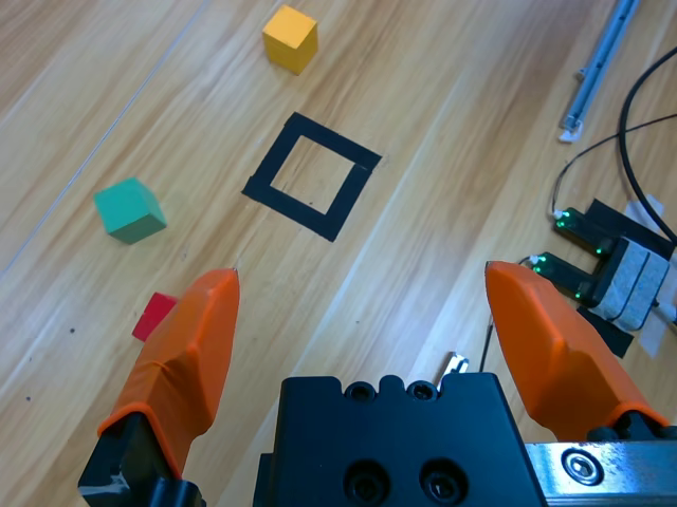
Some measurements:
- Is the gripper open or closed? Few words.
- It is open
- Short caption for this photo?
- Gripper above blocks on wooden surface
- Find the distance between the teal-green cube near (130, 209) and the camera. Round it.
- about 36 centimeters
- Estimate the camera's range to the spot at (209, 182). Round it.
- about 41 centimeters
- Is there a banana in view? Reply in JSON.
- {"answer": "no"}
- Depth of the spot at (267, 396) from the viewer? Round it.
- about 37 centimeters
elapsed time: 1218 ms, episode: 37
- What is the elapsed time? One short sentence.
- The elapsed time is 1218 ms.
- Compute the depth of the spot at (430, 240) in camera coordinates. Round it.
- about 40 centimeters
